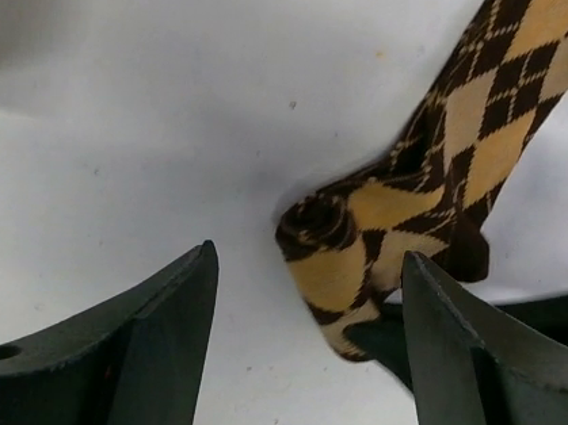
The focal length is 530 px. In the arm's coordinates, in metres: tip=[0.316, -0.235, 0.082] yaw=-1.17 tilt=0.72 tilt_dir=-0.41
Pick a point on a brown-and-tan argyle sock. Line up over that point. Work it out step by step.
Brown-and-tan argyle sock: at (565, 0)
Spot straight below the gripper: (217, 179)
Offset right in the image: about 0.171 m
Offset up in the image: about 0.063 m
Image right, in the arm's axes = (cos(yaw), sin(yaw)) = (cos(-1.17), sin(-1.17)) = (0.390, -0.921)
Image up, in the arm's axes = (-sin(yaw), cos(yaw)) = (0.921, 0.390)
Move = offset right * image right + offset up * image up = 0.171 * (0.390, -0.921) + 0.063 * (0.921, 0.390) = (0.125, -0.133) m
Goal = tip + move = (0.316, -0.235) + (0.125, -0.133) = (0.441, -0.368) m
Distance to move = sqrt(0.125^2 + (-0.133)^2) = 0.183 m
Lined up to begin with (within 0.02 m)? 0.183 >= 0.02, so no
